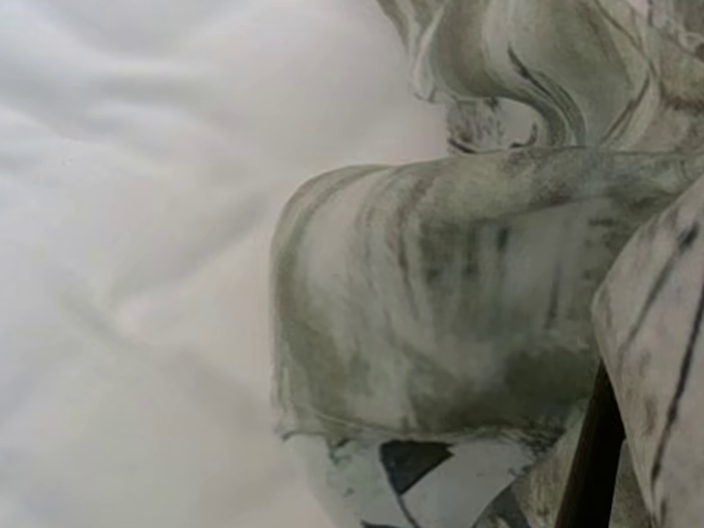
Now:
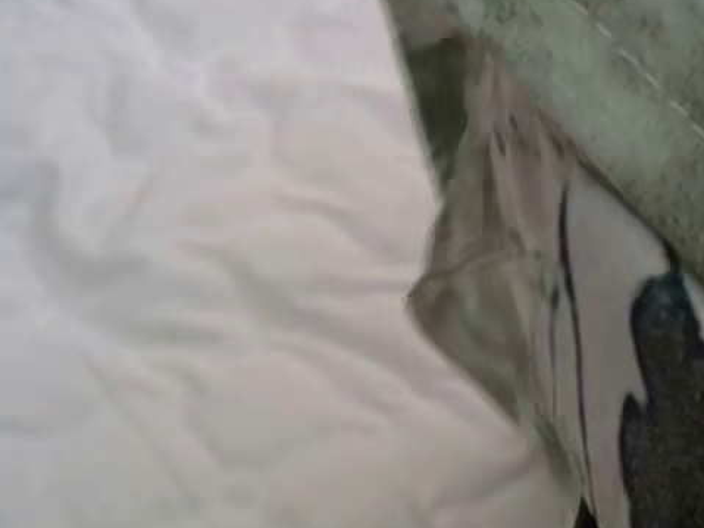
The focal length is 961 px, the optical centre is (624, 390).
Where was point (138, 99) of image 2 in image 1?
out of view
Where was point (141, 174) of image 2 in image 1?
out of view
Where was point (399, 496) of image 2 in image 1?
[73, 292]
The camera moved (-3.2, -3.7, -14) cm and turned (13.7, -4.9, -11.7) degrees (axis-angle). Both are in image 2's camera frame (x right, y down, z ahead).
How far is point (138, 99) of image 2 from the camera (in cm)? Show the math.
Same point in image 1: out of view, so can't triangulate
Depth ≈ 52.4 cm
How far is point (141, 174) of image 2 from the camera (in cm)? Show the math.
Same point in image 1: out of view, so can't triangulate
Depth ≈ 49.8 cm
